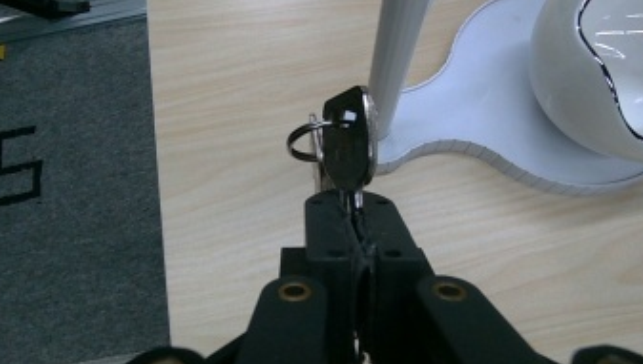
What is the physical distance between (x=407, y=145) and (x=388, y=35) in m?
0.10

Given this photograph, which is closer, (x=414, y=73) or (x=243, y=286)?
(x=243, y=286)

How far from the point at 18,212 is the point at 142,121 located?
346 millimetres

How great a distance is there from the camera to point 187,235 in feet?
0.90

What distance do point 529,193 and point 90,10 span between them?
1232 millimetres

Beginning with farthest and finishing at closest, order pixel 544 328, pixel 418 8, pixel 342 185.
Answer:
pixel 544 328, pixel 418 8, pixel 342 185

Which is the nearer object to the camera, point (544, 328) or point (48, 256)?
point (544, 328)

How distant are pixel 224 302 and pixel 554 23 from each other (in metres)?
0.26

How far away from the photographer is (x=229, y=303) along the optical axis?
25.8 centimetres

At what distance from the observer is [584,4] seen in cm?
22.3

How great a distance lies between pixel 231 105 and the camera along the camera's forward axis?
0.31 meters

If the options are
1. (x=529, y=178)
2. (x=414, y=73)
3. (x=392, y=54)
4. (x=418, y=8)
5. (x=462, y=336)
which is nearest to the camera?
(x=462, y=336)

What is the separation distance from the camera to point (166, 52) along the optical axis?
0.33 meters

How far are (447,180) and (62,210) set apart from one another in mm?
934

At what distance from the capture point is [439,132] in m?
0.29

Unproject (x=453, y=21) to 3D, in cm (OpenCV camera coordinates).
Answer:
(10.5, -12.8, 33.7)

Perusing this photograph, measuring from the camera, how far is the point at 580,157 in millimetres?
282

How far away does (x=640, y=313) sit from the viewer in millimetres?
258

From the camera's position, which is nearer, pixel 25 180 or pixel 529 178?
pixel 529 178

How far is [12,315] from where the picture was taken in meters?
0.84

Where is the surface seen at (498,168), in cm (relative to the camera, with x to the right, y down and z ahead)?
(12.3, -0.9, 29.0)

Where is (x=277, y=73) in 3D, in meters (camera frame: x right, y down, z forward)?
(-0.034, -0.083, 0.320)

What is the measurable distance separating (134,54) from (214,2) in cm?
85.2
